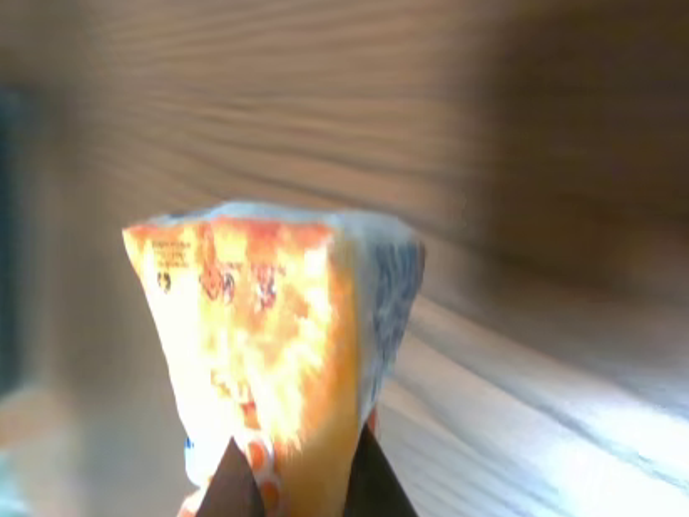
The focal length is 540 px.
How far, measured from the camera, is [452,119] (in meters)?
0.161

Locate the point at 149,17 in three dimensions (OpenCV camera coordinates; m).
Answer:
(-0.119, -0.148, 0.323)

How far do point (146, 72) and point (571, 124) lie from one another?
0.279 meters

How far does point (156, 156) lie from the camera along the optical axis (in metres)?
0.325

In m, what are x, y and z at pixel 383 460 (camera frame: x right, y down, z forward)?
(0.005, 0.029, 0.078)

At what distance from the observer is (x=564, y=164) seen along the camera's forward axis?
137 mm

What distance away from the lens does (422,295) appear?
0.172 meters

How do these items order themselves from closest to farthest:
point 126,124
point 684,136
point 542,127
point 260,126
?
point 684,136, point 542,127, point 260,126, point 126,124

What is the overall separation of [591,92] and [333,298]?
0.092 meters

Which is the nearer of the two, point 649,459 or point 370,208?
point 649,459

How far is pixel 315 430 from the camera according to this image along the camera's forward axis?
0.246ft

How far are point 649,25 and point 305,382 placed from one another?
106 millimetres

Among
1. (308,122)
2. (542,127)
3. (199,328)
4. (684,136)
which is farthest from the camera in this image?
(308,122)

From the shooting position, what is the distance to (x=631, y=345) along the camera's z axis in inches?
4.99

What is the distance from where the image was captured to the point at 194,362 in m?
0.086

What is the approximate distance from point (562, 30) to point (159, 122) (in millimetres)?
250

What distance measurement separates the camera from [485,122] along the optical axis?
0.501 feet

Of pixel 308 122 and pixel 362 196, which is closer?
pixel 362 196

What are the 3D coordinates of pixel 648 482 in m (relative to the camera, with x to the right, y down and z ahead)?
(0.066, 0.049, 0.125)

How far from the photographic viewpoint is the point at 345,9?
0.194 meters

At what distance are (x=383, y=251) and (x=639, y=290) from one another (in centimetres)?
7.0

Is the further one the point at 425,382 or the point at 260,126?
the point at 260,126

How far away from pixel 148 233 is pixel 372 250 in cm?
3.9
